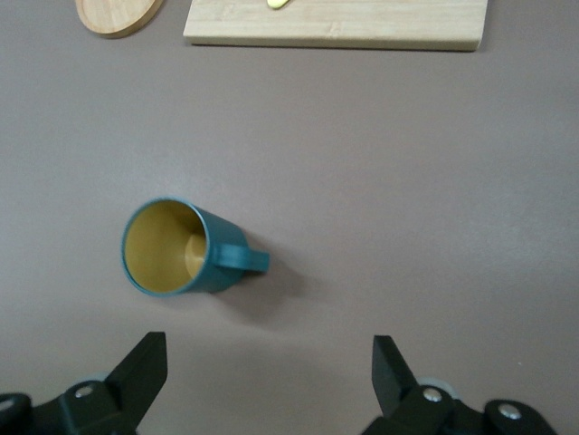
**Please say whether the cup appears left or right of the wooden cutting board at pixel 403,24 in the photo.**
Left

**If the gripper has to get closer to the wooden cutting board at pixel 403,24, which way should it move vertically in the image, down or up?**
Up

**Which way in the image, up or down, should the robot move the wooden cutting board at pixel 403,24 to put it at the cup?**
Down

